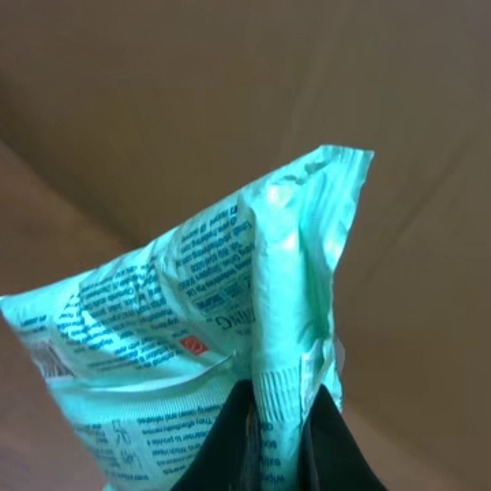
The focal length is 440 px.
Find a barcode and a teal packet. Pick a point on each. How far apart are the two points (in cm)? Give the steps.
Barcode: at (53, 368), depth ~ 12.0 cm
Teal packet: at (120, 373), depth ~ 11.5 cm
Difference in the image plane ~ 2.0 cm
Depth difference = 12.0 - 11.5 = 0.5 cm
Total distance = sqrt(difference in the image plane**2 + depth difference**2) = sqrt(2.0**2 + 0.5**2) = 2.1 cm
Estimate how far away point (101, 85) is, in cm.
51.1
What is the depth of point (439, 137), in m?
0.356
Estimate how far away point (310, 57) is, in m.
0.377
